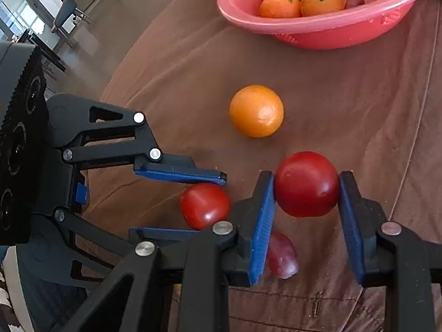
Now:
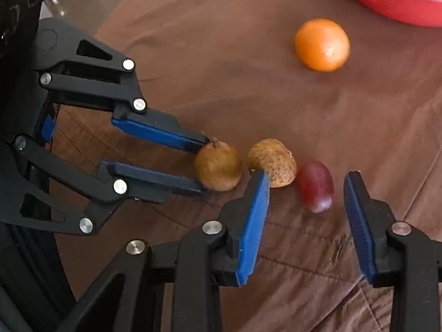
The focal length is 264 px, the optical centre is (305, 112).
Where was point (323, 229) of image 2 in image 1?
[298, 290]
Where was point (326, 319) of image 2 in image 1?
out of view
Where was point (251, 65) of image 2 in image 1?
[206, 147]
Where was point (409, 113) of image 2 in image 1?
[361, 150]
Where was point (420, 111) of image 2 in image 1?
[373, 144]
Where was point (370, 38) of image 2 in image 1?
[308, 79]
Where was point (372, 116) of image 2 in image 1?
hidden
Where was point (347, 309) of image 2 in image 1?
out of view
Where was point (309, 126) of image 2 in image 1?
hidden
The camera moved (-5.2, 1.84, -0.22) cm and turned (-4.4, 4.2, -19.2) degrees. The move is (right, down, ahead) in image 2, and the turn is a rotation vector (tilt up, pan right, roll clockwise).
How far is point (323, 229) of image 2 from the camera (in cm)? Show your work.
Same point in image 1: (298, 290)
Lens distortion: too large to triangulate
Depth by eye ≈ 12.7 cm
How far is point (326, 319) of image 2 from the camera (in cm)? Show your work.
Same point in image 1: out of view, so can't triangulate
Depth by eye ≈ 10.1 cm
